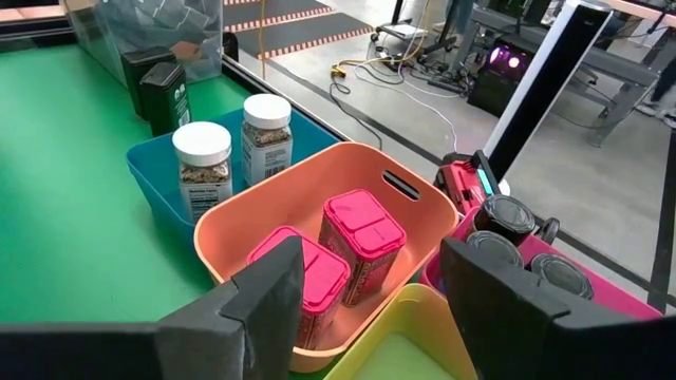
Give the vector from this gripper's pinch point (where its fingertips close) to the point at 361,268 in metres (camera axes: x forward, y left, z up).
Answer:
(0.162, -0.004, -0.042)

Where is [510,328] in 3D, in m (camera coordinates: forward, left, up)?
(0.068, -0.033, -0.027)

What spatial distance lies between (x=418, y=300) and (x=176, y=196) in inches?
10.71

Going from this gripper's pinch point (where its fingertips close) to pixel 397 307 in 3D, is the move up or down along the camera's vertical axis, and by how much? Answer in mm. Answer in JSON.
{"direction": "down", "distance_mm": 75}

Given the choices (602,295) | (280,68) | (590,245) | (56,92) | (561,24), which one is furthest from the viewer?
(280,68)

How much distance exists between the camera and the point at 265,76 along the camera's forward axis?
7.872 feet

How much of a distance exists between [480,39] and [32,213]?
296.4cm

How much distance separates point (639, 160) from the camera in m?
2.402

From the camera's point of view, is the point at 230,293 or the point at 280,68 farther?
the point at 280,68

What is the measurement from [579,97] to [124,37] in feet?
11.270

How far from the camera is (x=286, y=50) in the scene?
2771 mm

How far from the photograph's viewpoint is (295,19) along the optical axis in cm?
329.1

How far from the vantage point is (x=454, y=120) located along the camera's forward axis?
2409 mm

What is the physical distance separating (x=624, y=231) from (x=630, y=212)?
216mm

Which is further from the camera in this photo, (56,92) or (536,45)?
(536,45)

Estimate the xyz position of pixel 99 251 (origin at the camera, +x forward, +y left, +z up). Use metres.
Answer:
(0.314, 0.226, -0.056)

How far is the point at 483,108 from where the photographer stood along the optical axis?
102.60 inches

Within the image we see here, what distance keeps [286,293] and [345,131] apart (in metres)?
2.035

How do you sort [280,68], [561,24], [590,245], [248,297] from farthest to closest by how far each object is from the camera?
[280,68] → [590,245] → [561,24] → [248,297]

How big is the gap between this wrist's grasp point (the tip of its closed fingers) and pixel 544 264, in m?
0.199

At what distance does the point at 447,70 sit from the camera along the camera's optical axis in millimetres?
2952

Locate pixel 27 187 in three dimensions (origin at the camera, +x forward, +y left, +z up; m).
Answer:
(0.351, 0.326, 0.004)

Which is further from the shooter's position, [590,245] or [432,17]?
[432,17]

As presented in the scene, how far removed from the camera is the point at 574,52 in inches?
52.74

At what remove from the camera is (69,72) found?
1.679 ft

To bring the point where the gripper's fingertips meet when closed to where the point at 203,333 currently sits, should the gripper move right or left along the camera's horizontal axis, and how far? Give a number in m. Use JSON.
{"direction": "left", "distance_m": 0.031}

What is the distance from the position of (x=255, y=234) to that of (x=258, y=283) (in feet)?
0.848
